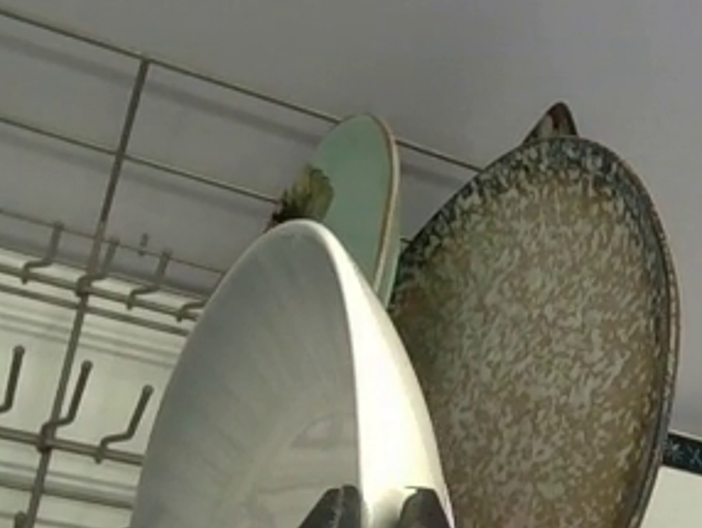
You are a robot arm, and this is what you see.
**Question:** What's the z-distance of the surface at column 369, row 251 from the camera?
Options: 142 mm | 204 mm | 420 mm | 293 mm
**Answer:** 420 mm

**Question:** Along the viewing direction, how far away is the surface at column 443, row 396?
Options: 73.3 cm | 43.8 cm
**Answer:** 43.8 cm

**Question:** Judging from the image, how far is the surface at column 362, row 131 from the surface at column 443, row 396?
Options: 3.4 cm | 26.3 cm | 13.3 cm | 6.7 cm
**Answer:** 13.3 cm

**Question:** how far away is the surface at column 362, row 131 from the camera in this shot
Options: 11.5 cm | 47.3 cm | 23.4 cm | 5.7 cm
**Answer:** 47.3 cm

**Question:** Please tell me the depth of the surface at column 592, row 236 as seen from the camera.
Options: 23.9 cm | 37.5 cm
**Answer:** 37.5 cm

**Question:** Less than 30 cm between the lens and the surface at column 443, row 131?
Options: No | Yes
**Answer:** No

